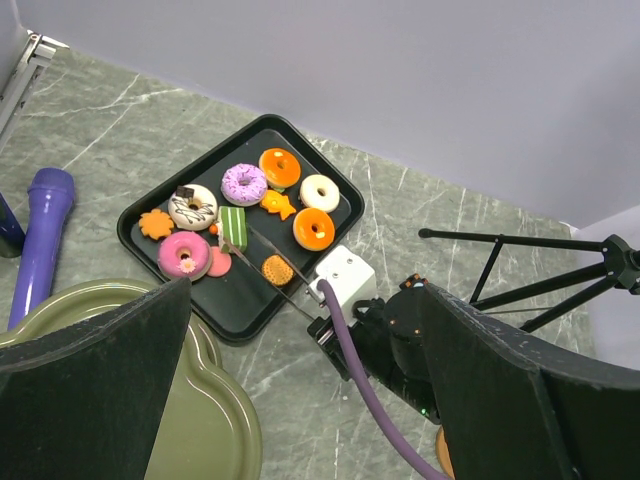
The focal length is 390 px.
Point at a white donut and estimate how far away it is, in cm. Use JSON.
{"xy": [194, 214], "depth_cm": 54.4}
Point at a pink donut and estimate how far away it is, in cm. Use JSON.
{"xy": [183, 252], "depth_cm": 51.6}
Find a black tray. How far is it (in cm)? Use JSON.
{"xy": [238, 302], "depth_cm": 55.4}
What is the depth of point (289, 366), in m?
0.551
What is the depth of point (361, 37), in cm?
55.6
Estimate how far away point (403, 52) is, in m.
0.572
